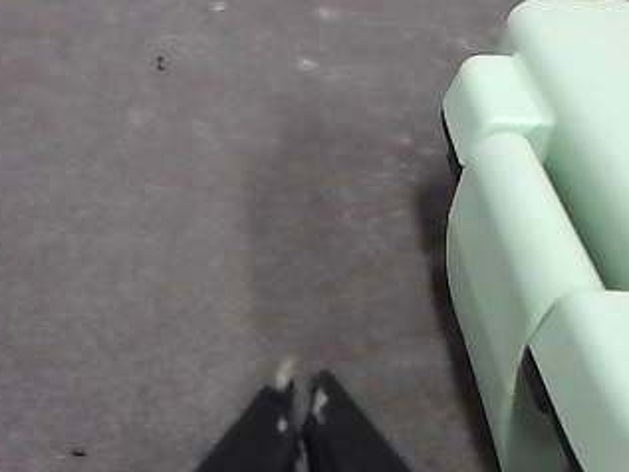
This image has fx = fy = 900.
(1) Distance between the spot at (328, 24) and the spot at (316, 139) please
Measure in cm. A rough figure will do. Spell it out.
Solution: thirteen centimetres
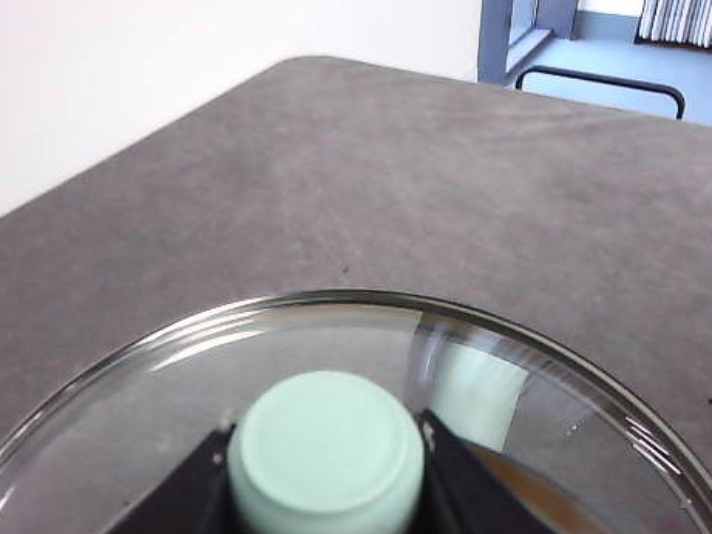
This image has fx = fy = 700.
(2) Distance between the spot at (125, 136) and the spot at (618, 323) please
Measure in cm. A rough figure will do. Spell it out.
Solution: forty-seven centimetres
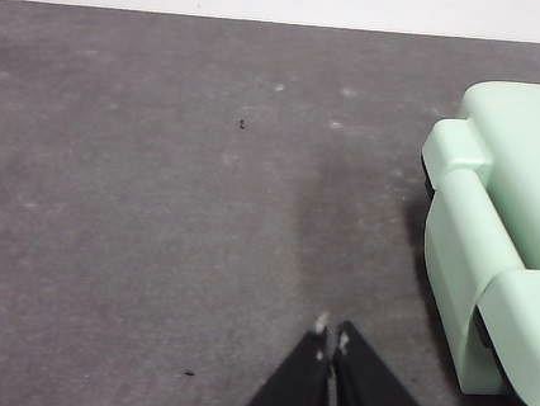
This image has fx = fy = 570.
(3) Distance between the spot at (118, 180) and the spot at (217, 378) please
Measure in cm. A rough figure will do. Spell it out.
Solution: seventeen centimetres
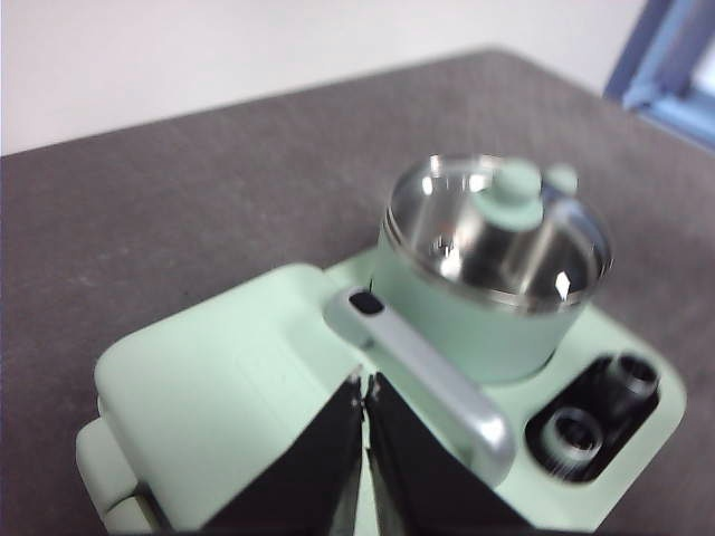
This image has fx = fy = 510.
(4) Distance between the spot at (372, 398) and the spot at (637, 505) please
Measure in cm. A rough figure will do. Spell it out.
Solution: thirty-six centimetres
